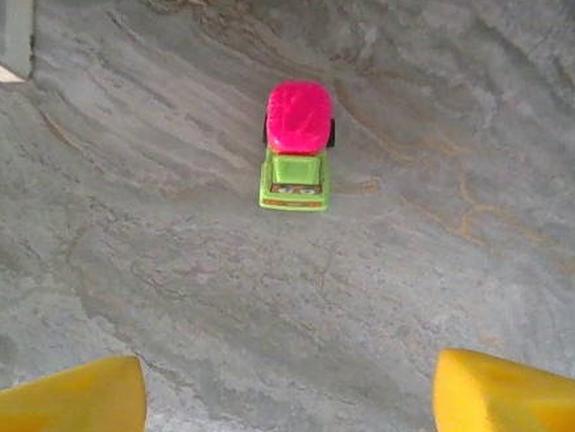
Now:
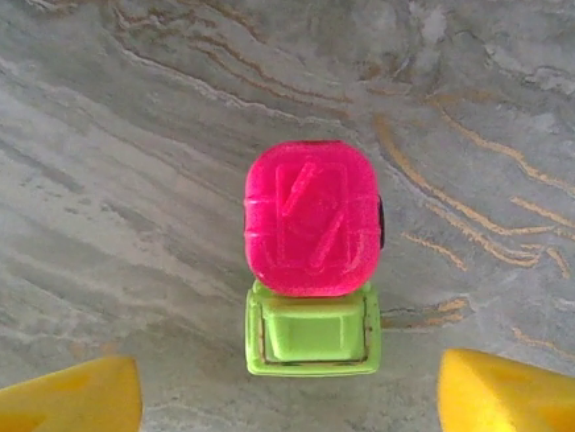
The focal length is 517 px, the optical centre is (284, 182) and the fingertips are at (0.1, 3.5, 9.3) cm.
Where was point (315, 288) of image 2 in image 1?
[298, 146]
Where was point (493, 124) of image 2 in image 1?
[399, 90]
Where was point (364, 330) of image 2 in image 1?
[320, 172]
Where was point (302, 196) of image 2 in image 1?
[295, 103]
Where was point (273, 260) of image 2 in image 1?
[279, 131]
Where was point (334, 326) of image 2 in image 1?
[305, 166]
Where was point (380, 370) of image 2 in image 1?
[329, 213]
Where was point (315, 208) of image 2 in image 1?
[301, 109]
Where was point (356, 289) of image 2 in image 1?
[317, 150]
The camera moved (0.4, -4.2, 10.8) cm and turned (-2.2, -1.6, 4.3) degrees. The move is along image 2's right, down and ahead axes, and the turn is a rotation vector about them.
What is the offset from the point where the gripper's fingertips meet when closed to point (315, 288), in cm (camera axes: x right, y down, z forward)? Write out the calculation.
Same point in image 1: (298, 146)
Lens distortion: small
Corrected for the turn = (298, 146) rotated by (2.2, 1.6, -4.3) degrees = (309, 124)
Disparity in y = 124 - 288 = -164 px
Pixels from centre = 124 - 182 = -58 px
Depth = (focal length * move down - pixels from centre * move ahead) / disparity = (517 * (-4.2) - (-58) * 10.8) / (-164) = (-2171.4 - (-626.4)) / (-164) = -1545 / (-164) = 9.4 cm
Right of the camera = (x - centre x) * depth / focal length = (315 - 284) * 9.4 / 517 = 0.6 cm
Down from the camera = (y - centre y) * depth / focal length = (288 - 182) * 9.4 / 517 = 1.9 cm
From the fingertips = (right, down, depth) - fingertips = (0.6, 1.9, 9.4) - (0.1, 3.5, 9.3) = (0.5, -1.6, 0.1) cm
If I closed now, would that point be between the fingertips? maybe
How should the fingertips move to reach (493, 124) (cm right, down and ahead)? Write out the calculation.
Same point in image 1: (399, 90)
Lens distortion: small
Corrected for the turn = (399, 90) rotated by (2.2, 1.6, -4.3) degrees = (407, 60)
Disparity in x = 407 - 493 = -86 px
Pixels from centre = 407 - 284 = 123 px
Depth = (focal length * move right - pixels from centre * move ahead) / disparity = (517 * 0.4 - 123 * 10.8) / (-86) = (206.8 - 1328.4) / (-86) = -1121.6 / (-86) = 13.0 cm
Right of the camera = (x - centre x) * depth / focal length = (493 - 284) * 13.0 / 517 = 5.3 cm
Down from the camera = (y - centre y) * depth / focal length = (124 - 182) * 13.0 / 517 = -1.5 cm
From the fingertips = (right, down, depth) - fingertips = (5.3, -1.5, 13.0) - (0.1, 3.5, 9.3) = (5.2, -5.0, 3.7) cm
If I closed now, would that point be between the fingertips? no
